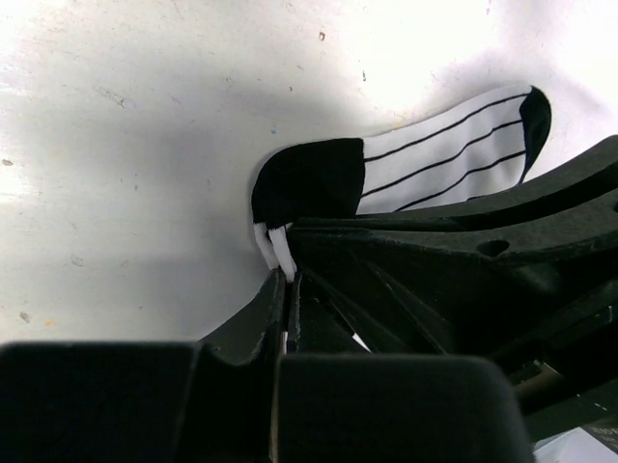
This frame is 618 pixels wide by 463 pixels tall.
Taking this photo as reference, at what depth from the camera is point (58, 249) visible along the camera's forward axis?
0.12 m

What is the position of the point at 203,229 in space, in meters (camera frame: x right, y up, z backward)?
(-0.040, 0.002, -0.145)

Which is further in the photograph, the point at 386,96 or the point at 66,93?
the point at 386,96

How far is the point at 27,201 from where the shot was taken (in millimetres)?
112

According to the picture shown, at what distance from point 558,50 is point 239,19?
0.20 meters

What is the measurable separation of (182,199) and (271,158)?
0.122ft

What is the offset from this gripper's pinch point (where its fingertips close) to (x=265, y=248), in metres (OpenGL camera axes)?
(-0.011, 0.012, -0.005)

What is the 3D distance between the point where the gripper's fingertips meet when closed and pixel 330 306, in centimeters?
1.8

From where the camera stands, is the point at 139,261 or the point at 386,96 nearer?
the point at 139,261

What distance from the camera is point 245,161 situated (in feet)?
0.47

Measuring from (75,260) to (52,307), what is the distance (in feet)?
0.06

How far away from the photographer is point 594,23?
0.765 feet

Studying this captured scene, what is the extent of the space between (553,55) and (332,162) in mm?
169

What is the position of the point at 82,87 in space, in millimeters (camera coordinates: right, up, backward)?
(-65, 43, -109)

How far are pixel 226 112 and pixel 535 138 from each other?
194 millimetres

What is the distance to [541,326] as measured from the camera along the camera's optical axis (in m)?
0.10

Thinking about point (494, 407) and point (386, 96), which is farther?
point (386, 96)

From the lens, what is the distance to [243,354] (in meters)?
0.07

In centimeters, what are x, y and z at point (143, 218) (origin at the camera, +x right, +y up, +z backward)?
(-5.7, 0.5, -13.1)

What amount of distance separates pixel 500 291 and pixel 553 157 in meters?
0.21

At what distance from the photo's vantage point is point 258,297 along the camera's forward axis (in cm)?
11.2

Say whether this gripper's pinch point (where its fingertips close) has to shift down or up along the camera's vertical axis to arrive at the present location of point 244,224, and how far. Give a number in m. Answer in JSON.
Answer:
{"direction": "up", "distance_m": 0.022}

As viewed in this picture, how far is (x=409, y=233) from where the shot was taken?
0.13 m

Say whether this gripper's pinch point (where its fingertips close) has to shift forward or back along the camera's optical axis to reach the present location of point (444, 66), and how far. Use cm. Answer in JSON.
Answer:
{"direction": "forward", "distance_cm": 3.1}

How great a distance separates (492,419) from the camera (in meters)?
0.03

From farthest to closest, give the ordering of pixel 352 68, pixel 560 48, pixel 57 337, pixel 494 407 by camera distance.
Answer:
pixel 560 48
pixel 352 68
pixel 57 337
pixel 494 407

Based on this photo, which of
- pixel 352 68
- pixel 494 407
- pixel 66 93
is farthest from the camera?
pixel 352 68
